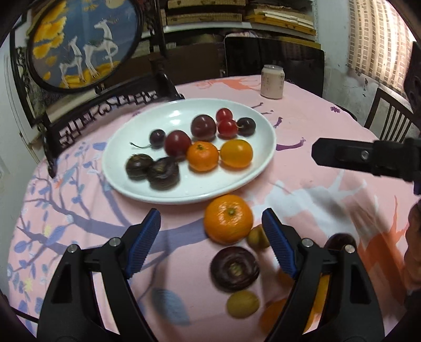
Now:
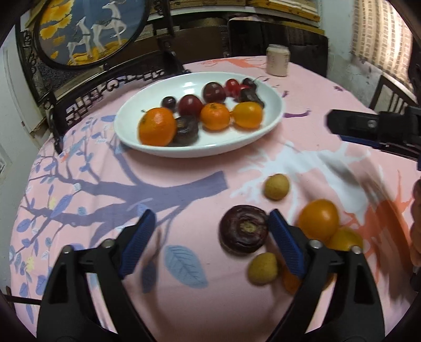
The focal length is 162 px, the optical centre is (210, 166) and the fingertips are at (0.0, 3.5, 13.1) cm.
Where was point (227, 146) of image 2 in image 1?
[215, 192]
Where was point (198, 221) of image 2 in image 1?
[184, 266]
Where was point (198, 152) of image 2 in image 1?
[183, 200]
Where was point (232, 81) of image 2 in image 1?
[225, 110]
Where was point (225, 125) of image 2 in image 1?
[213, 165]
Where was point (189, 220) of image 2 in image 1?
[174, 265]
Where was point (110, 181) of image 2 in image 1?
[100, 220]
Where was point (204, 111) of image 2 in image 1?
[190, 152]
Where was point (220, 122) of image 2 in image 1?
[207, 164]
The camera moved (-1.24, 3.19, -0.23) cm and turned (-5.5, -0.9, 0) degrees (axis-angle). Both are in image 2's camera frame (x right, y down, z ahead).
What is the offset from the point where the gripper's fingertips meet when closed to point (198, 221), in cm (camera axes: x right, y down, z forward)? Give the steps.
Same point in image 1: (184, 266)
Lens distortion: too large to triangulate
Estimated depth: about 13.7 cm
Right of the camera: about -1.1 cm
Down from the camera: about 4.8 cm
From the fingertips = (right, down, depth) - fingertips = (-1.1, 4.8, 13.7) - (0.0, 3.5, 13.1) = (-1.1, 1.3, 0.6) cm
If I closed now, would that point be between the fingertips? maybe
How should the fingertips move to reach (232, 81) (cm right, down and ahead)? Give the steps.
Same point in image 1: (225, 110)
Lens distortion: too large to triangulate
Estimated depth: about 25.8 cm
Right of the camera: about 4.0 cm
Down from the camera: about -15.3 cm
From the fingertips = (right, down, depth) - fingertips = (4.0, -15.3, 25.8) - (0.0, 3.5, 13.1) = (4.0, -18.8, 12.7) cm
If I closed now, would that point be between the fingertips? no
